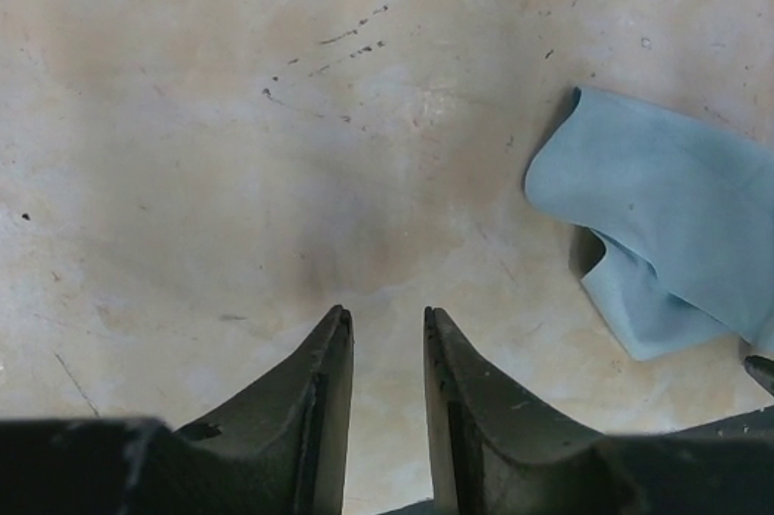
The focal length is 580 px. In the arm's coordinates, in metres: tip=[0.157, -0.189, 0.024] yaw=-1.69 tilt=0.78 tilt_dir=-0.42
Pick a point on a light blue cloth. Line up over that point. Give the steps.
Light blue cloth: pixel (721, 230)
Where the gripper would land: (374, 311)
Offset right in the picture ≈ 0.117 m
Offset up in the picture ≈ 0.019 m
Picture right, in the arm's axes = (cos(yaw), sin(yaw)) = (cos(-1.69), sin(-1.69)) = (-0.119, -0.993)
Picture up, in the arm's axes = (-sin(yaw), cos(yaw)) = (0.993, -0.119)
Move = offset right × picture right + offset up × picture up = 0.117 × (-0.119, -0.993) + 0.019 × (0.993, -0.119) = (0.005, -0.118) m
Target = tip + move = (0.157, -0.189) + (0.005, -0.118) = (0.162, -0.307) m
Length of the move = √(0.005² + (-0.118)²) = 0.118 m
Already lined up (within 0.02 m)? 0.118 ≥ 0.02, so no
